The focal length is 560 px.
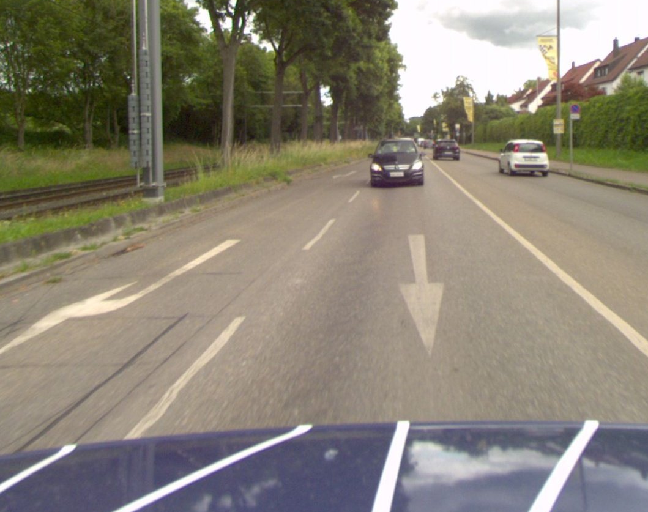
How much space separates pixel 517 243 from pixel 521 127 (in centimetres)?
4581

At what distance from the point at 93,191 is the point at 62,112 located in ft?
38.4

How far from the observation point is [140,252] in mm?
9690

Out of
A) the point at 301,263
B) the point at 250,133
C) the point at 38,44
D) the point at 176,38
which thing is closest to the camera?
the point at 301,263

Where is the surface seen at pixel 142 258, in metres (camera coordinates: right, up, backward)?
(-2.68, 0.04, -9.23)

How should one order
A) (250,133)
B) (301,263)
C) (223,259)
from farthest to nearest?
(250,133) → (223,259) → (301,263)

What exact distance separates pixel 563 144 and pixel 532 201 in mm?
25979

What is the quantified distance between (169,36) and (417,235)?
3793 centimetres

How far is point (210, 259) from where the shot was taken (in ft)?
28.2

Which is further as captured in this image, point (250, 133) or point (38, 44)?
point (250, 133)

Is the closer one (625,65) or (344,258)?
(344,258)

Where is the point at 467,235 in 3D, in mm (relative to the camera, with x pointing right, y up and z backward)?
(2573, 348, -9647)

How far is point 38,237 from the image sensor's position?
8.88 meters

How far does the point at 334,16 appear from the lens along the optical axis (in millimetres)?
17558

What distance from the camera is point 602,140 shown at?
28935 millimetres

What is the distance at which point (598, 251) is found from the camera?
25.9 feet

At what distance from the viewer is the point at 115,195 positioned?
22.5m

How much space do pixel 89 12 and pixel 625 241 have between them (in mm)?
32551

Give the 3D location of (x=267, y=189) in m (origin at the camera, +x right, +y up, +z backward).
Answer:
(-1.69, 2.23, -18.54)

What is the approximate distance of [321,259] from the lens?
26.5 feet

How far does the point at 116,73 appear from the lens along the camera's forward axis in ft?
115

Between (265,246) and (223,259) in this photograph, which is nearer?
(223,259)

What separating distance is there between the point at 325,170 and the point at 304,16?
36.9 feet
